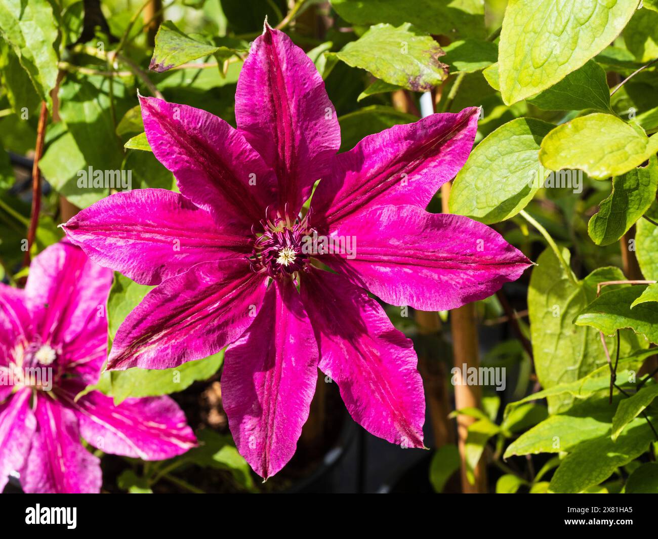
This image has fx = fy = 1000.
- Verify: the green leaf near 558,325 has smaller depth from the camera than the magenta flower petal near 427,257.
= no
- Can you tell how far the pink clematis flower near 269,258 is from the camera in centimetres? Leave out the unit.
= 31.7
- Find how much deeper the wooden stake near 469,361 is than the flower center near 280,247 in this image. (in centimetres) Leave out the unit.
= 9.6
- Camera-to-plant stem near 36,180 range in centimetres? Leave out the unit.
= 40.6
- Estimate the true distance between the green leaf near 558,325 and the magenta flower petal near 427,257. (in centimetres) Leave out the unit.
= 8.6
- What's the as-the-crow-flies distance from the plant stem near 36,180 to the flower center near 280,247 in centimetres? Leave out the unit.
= 14.0
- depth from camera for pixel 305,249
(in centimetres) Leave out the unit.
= 31.8
